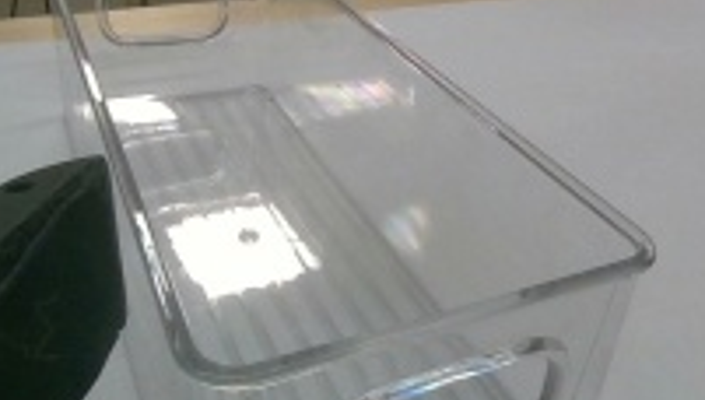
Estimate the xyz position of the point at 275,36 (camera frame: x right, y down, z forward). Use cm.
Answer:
(-3.5, -7.5, 34.3)

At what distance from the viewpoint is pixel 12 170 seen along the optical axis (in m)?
0.309

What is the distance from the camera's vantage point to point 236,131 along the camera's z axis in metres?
0.340

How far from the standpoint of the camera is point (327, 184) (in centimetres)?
30.7

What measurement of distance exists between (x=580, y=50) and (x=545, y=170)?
302 millimetres

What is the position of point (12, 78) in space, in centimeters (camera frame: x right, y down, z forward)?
(-16.5, -6.0, 37.6)

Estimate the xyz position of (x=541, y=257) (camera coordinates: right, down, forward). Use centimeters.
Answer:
(4.9, 1.5, 19.4)

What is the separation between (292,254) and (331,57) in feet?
0.254

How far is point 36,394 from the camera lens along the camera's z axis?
0.254ft

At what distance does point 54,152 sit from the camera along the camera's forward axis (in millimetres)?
322

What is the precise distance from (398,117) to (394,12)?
0.257 metres

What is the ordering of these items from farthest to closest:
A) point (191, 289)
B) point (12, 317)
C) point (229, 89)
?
point (229, 89)
point (191, 289)
point (12, 317)

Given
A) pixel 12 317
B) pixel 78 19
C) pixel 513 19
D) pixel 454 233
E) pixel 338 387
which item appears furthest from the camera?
pixel 513 19

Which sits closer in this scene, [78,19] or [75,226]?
[75,226]

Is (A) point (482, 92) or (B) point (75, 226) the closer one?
(B) point (75, 226)

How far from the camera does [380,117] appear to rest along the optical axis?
10.41 inches

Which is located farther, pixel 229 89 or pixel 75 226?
pixel 229 89

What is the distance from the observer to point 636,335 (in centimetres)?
24.5

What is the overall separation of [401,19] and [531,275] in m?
0.315

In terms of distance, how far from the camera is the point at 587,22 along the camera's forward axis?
0.504 meters

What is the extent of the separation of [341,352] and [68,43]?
5.75 inches

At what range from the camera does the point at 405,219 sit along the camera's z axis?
0.871ft
